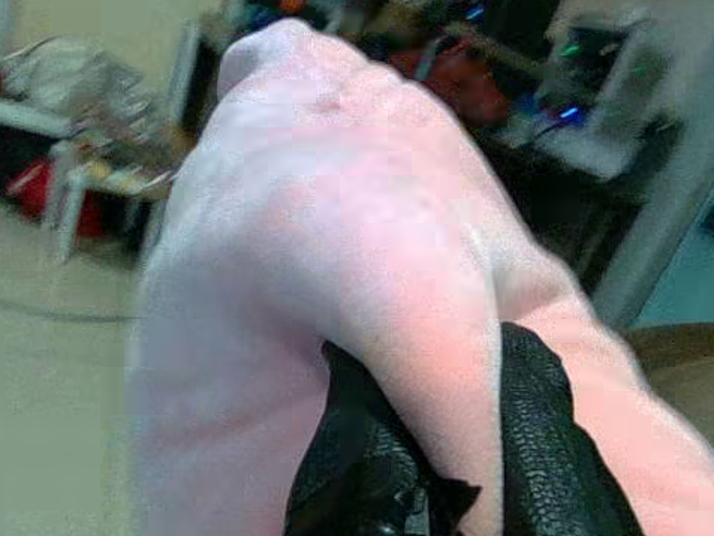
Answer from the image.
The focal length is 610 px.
camera-to-spot at (377, 280) distance ... 6.7 centimetres.
range to the spot at (580, 331) ... 13.4 centimetres.
depth to the spot at (382, 93) ... 18.5 centimetres.
depth reading for the spot at (624, 358) ... 14.0 centimetres.
depth at the spot at (479, 342) ... 6.3 centimetres.
the spot at (351, 280) depth ... 7.1 centimetres.
sensor-to-spot at (258, 376) distance ... 10.4 centimetres.
